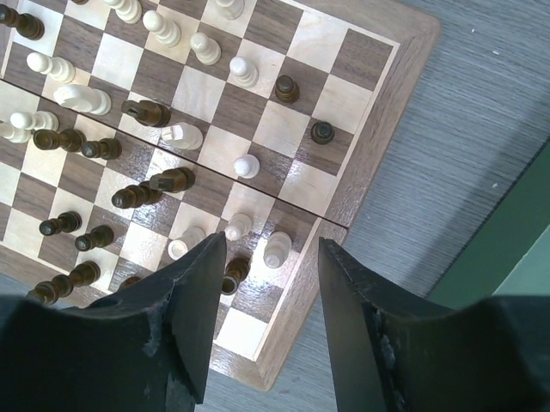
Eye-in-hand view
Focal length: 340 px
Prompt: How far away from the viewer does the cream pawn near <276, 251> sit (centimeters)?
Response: 19.9

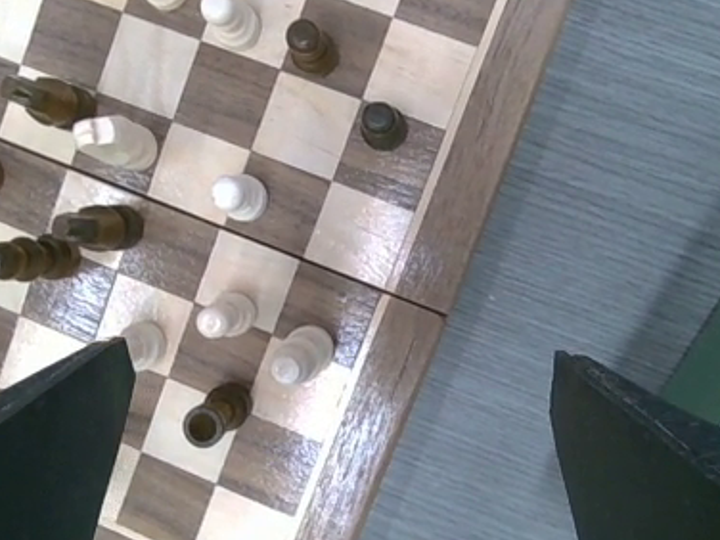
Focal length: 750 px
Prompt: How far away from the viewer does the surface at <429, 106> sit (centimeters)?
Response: 25.4

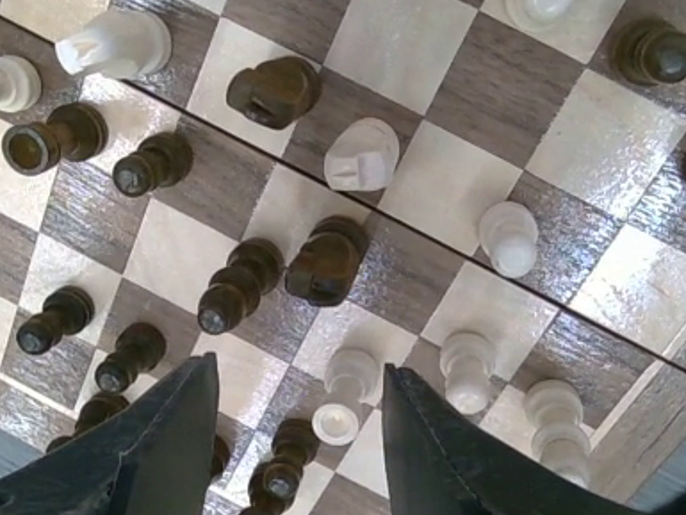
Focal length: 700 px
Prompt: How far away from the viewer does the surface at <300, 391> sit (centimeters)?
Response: 22.4

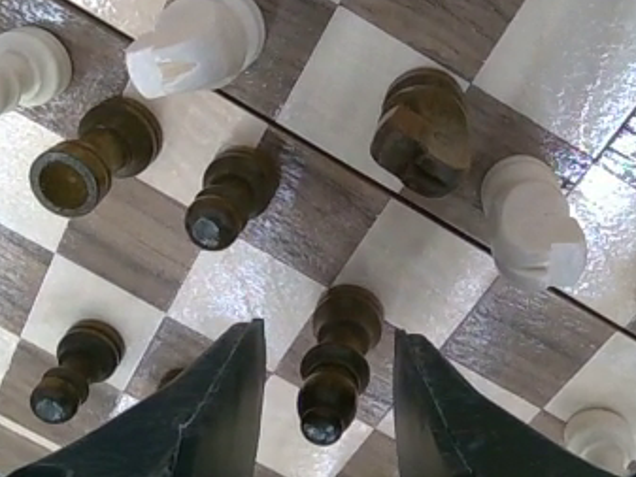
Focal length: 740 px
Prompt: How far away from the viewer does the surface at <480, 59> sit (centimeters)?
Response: 14.6

